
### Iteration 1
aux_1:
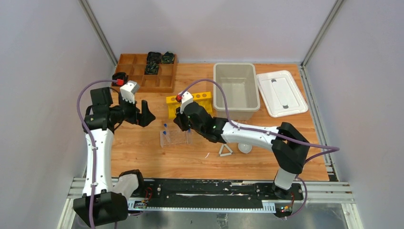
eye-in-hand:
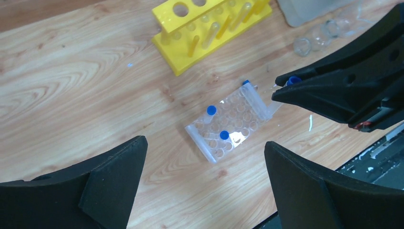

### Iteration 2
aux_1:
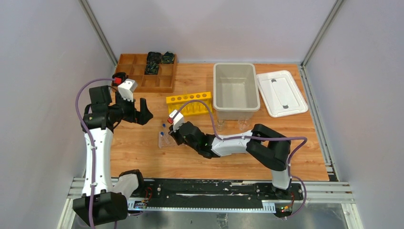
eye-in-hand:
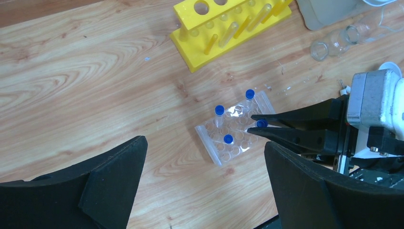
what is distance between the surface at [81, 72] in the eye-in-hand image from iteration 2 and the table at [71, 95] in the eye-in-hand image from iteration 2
4.1 cm
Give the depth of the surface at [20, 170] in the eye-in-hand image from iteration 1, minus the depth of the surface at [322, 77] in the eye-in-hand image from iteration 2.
-11.9 cm
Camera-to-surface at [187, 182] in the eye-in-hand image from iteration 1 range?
35.3 cm
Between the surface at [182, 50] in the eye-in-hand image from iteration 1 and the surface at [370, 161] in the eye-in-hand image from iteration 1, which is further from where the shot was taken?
the surface at [370, 161] in the eye-in-hand image from iteration 1
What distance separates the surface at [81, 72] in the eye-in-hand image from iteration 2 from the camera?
33.4 cm
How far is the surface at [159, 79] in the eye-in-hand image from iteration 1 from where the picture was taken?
35.6 cm
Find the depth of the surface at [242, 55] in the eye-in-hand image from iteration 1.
39.5 cm
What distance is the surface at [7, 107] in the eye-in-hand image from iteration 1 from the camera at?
30.3 cm
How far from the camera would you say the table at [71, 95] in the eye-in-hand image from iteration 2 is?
33.0 cm
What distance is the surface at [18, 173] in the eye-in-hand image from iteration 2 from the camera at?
31.0 cm
